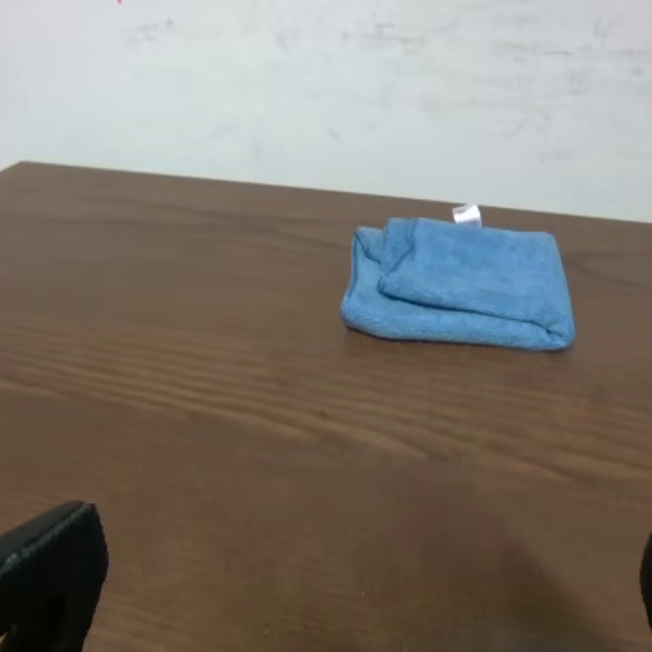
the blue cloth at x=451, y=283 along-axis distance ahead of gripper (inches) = 12.5
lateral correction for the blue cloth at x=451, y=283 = right
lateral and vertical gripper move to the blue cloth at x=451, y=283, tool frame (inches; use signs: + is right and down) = [2.3, 3.3]
